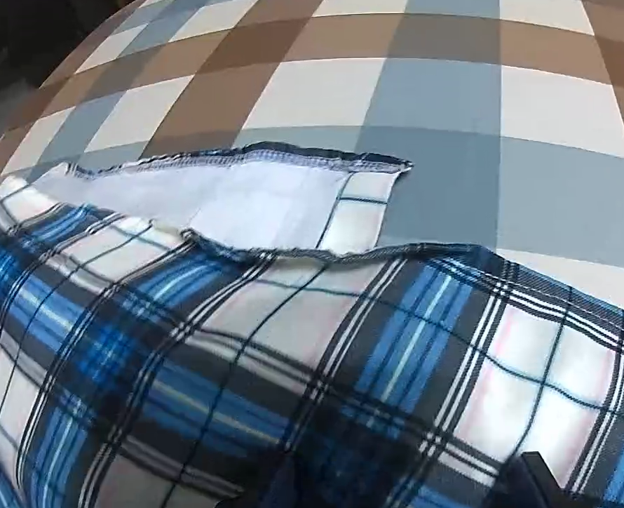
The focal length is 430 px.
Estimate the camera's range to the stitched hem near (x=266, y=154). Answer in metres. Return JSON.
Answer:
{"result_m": 0.200}
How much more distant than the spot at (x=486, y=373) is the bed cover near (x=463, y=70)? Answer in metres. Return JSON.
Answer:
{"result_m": 0.112}
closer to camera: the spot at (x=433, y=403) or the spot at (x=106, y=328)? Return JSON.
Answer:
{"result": "spot at (x=433, y=403)"}
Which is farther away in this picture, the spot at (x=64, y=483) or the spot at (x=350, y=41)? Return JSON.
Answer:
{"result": "spot at (x=350, y=41)"}
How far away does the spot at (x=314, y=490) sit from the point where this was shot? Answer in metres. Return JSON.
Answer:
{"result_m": 0.096}
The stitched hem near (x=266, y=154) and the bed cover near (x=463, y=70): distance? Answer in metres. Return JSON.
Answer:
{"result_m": 0.115}
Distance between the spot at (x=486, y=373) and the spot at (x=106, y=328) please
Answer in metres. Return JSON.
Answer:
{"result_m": 0.120}
